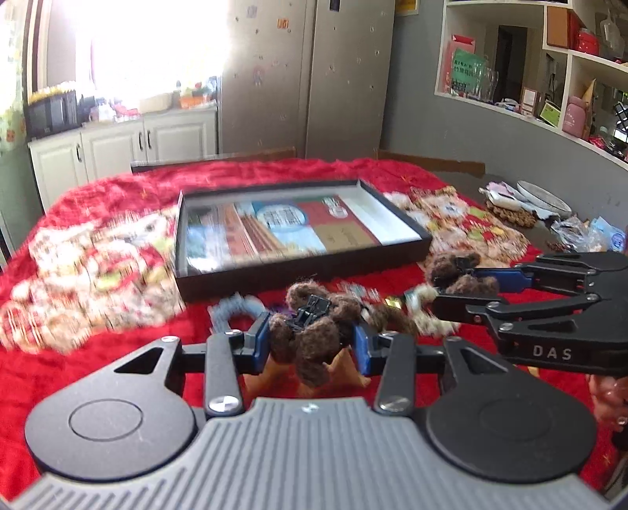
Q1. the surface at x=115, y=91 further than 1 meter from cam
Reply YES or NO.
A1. YES

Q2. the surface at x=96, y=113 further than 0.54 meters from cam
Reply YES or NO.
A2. YES

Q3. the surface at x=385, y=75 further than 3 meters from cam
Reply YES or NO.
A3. NO

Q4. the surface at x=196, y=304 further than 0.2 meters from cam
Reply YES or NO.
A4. YES

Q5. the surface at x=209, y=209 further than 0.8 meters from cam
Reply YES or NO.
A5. NO

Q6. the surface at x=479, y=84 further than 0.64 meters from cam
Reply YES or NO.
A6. YES

